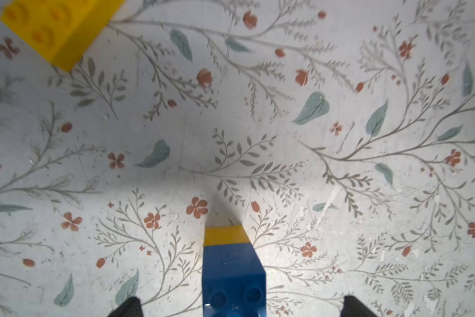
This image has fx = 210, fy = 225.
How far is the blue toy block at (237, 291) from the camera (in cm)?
9.7
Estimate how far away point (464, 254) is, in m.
0.215
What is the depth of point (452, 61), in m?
0.188
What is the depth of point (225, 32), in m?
0.157
